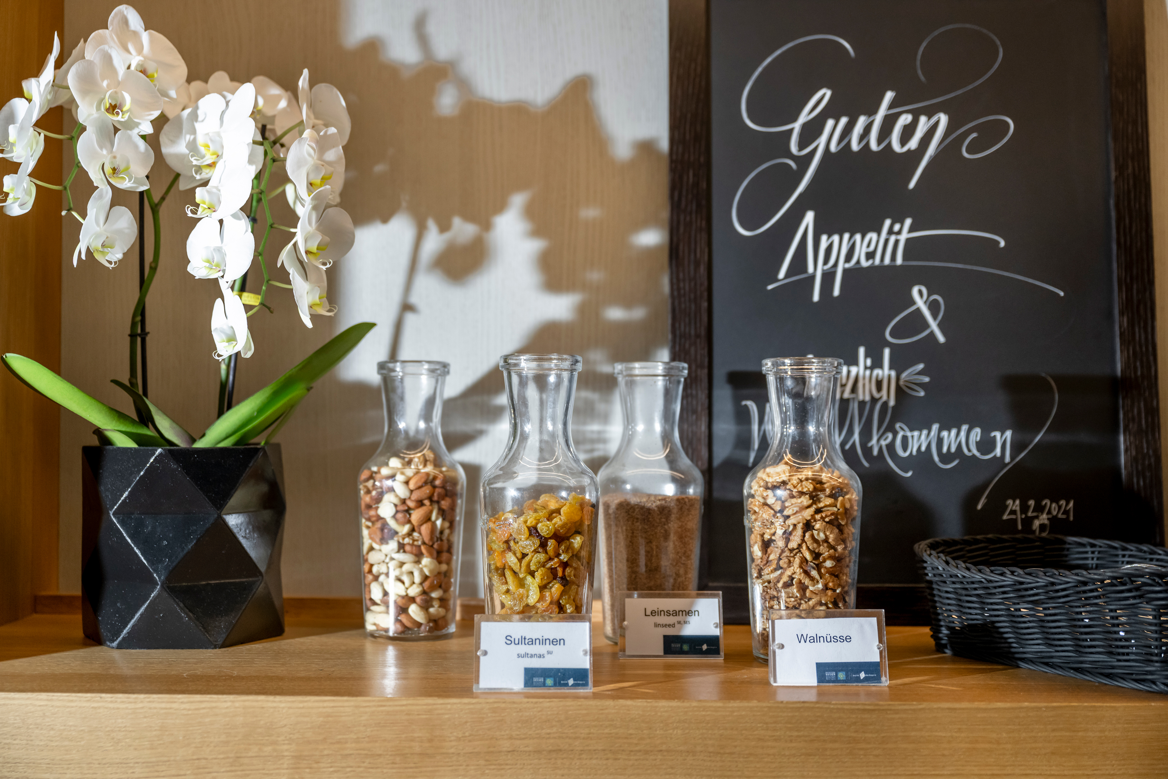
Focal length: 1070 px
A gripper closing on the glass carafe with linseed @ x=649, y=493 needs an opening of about 7.9 cm.
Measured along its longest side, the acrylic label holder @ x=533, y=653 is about 7.8 cm.
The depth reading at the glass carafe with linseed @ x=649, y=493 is 83.8 cm.
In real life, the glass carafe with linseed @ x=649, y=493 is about 22.3 cm long.
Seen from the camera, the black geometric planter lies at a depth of 80.7 cm.
